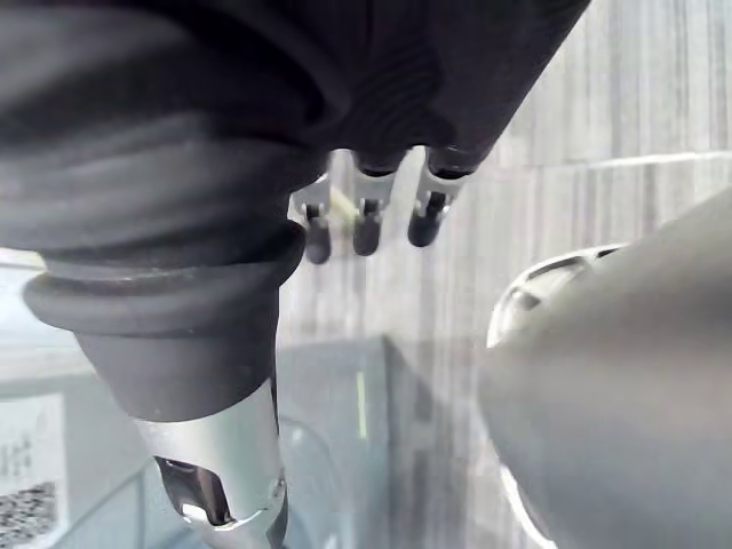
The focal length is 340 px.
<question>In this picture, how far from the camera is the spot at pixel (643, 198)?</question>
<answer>About 49.2 centimetres.</answer>
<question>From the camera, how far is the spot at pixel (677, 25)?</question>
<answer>About 47.2 centimetres from the camera.</answer>
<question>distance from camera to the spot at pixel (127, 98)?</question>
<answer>I'd say 3.8 centimetres.</answer>
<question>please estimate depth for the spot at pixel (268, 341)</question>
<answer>Depth: 6.9 centimetres.</answer>
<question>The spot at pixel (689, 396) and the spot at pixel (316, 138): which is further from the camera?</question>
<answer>The spot at pixel (689, 396) is further away.</answer>
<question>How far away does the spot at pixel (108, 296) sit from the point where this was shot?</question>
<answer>Roughly 5.0 centimetres.</answer>
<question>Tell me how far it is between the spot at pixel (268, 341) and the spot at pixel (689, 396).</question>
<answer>Straight line: 12.3 centimetres.</answer>
